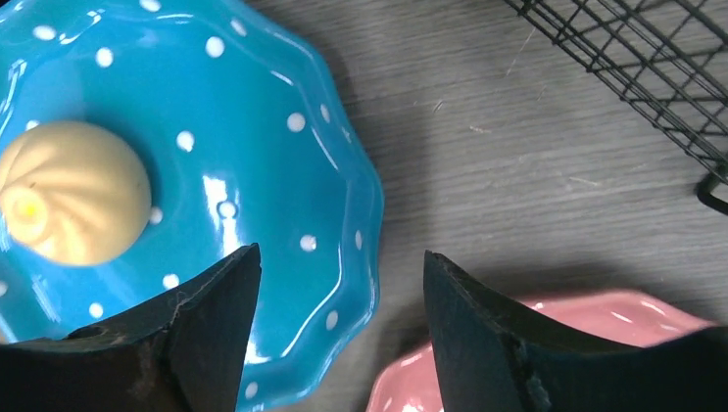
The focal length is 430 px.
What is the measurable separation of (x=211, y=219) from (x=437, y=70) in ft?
0.37

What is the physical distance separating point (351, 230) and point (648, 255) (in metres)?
0.12

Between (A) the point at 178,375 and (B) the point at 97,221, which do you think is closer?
(A) the point at 178,375

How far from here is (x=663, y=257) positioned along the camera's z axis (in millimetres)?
178

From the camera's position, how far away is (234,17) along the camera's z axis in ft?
0.49

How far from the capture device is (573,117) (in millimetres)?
168

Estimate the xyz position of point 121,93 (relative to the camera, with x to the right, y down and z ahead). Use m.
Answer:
(-0.102, -0.047, 0.173)

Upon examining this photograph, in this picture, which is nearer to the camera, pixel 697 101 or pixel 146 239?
pixel 697 101

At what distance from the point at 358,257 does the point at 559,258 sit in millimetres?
86

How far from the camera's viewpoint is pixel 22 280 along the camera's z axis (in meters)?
0.20

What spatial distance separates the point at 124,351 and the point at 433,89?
0.470ft

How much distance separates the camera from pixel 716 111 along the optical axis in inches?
6.38

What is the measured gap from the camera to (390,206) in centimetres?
18.4

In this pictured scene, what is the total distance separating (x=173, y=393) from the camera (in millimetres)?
79

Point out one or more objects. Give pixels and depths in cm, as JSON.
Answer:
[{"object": "pink plate", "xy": [606, 311], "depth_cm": 17.3}, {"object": "blue plate", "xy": [223, 124], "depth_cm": 17.2}]

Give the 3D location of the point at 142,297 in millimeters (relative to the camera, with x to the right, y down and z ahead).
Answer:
(-106, 43, 196)

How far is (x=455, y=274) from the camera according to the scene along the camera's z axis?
0.385 ft

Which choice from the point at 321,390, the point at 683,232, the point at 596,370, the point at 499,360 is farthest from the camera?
the point at 321,390
